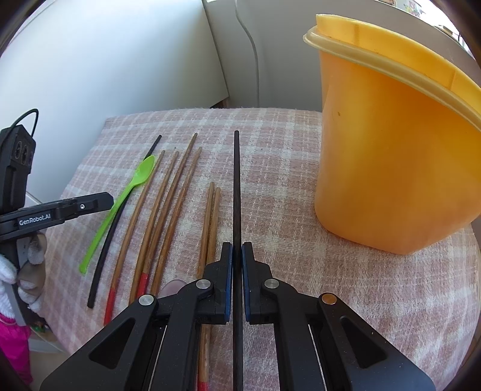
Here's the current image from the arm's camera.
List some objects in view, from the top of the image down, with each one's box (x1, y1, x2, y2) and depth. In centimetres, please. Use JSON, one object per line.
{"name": "brown wooden chopstick", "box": [150, 147, 202, 297], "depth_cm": 13.9}
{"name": "brown wooden chopstick", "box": [129, 151, 179, 304], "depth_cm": 16.2}
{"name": "green plastic spoon", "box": [79, 155, 155, 274], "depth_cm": 20.8}
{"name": "brown wooden chopstick", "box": [197, 182, 215, 279], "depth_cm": 15.1}

